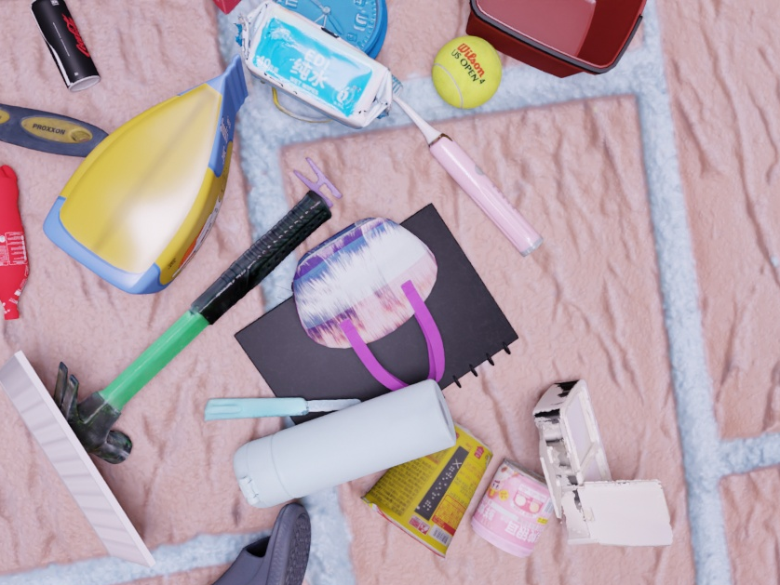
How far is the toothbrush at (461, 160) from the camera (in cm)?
82.6
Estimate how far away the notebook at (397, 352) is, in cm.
84.1
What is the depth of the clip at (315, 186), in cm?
82.2
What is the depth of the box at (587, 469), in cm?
78.7
